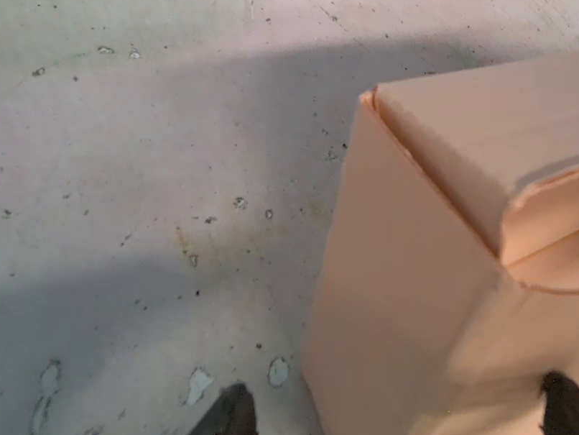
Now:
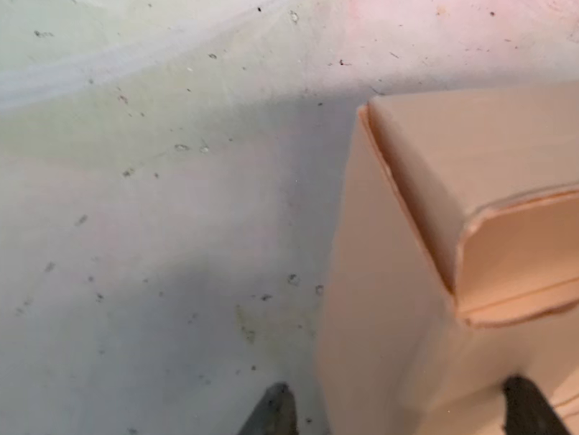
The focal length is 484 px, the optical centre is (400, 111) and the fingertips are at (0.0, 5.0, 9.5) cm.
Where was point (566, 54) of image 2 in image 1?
[511, 0]
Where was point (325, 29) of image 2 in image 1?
out of view
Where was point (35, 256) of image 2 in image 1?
out of view
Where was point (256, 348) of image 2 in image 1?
[200, 272]
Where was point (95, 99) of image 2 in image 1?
out of view
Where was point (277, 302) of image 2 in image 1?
[223, 225]
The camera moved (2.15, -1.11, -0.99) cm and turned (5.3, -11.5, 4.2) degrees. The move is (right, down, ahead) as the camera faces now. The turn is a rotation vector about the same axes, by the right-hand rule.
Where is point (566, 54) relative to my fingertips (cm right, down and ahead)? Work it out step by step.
Match in image 1: (511, 0)
Lens distortion: small
With the camera's turn undone = (511, 0) rotated by (-5.3, 11.5, -4.2) degrees = (609, 29)
Disparity in x = 609 - 566 = 43 px
Pixels from centre = 609 - 400 = 209 px
Depth = (focal length · move right - pixels from centre · move ahead) / disparity = (484 · 2.15 - 209 · (-0.99)) / 43 = (1040.6 - (-206.91)) / 43 = 1247.51 / 43 = 29.0 cm
Right of the camera ≈ 10.0 cm
Down from the camera ≈ -3.2 cm
Offset = (right, down, depth) - fingertips = (10.0, -3.2, 29.0) - (0.0, 5.0, 9.5) = (10.0, -8.2, 19.5) cm
Would closing now pinch that exact spot? no
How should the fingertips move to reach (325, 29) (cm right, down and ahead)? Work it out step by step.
Match in image 1: out of view, so can't triangulate
Depth ≈ 24.9 cm
Right of the camera ≈ -3.9 cm
Down from the camera ≈ -4.0 cm
Offset = (right, down, depth) - fingertips = (-3.9, -4.0, 24.9) - (0.0, 5.0, 9.5) = (-3.9, -9.0, 15.4) cm
Would closing now pinch that exact spot? no
